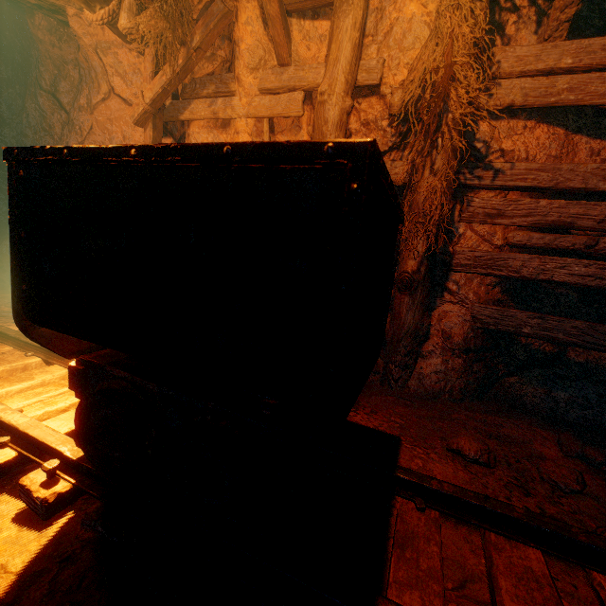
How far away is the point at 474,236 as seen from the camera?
299 centimetres

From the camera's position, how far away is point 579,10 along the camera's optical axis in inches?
110

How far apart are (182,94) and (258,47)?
1255 mm

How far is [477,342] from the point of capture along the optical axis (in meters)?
3.04

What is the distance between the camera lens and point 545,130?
2.81 meters

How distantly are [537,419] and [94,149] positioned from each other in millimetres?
3925

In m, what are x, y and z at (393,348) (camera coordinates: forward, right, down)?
(3.04, 0.91, 0.46)

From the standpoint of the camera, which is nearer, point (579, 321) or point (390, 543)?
point (390, 543)

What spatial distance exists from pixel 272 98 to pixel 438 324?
319cm

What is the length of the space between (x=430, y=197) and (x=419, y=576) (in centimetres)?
256

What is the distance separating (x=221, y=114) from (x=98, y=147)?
3.41m

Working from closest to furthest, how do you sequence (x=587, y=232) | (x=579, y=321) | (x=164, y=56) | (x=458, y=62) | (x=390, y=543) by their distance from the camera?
(x=390, y=543) < (x=458, y=62) < (x=579, y=321) < (x=587, y=232) < (x=164, y=56)

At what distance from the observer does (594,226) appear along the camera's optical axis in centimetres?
262

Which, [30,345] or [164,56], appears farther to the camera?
[164,56]

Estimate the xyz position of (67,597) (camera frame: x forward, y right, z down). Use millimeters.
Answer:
(1007, -782, 980)

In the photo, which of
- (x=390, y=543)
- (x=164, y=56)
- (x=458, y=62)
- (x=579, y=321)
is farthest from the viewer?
(x=164, y=56)

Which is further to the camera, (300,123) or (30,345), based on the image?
(300,123)

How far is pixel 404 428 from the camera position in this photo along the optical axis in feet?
7.72

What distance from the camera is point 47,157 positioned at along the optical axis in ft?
3.65

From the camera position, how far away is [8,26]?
5.57 meters

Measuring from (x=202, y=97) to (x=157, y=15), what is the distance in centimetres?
84

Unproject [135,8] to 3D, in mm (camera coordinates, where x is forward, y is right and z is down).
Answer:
(3576, -1972, -3481)

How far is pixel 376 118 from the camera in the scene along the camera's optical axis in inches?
131
